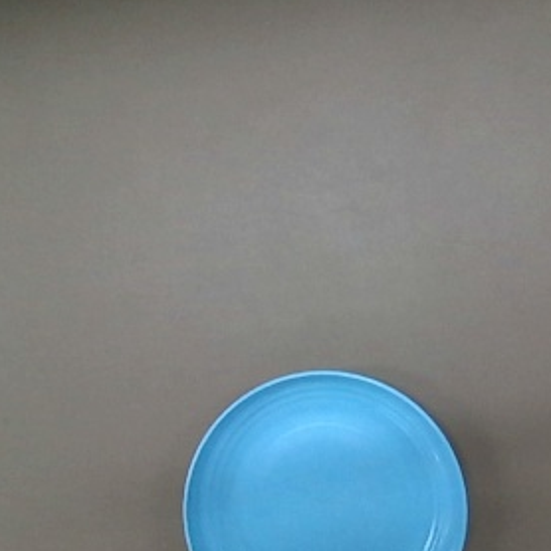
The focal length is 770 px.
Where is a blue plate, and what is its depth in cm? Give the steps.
Location: (324, 490)
Edge pixels: (185, 511), (466, 511)
Span in pixels = 466 - 185 = 281 px
True span ~ 19.9 cm
Distance from the camera = focal length * true span / span in pixels = 770 * 19.9 / 281 = 54.5 cm
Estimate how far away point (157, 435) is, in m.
0.562
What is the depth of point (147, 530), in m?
0.563
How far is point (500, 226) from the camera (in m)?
0.551
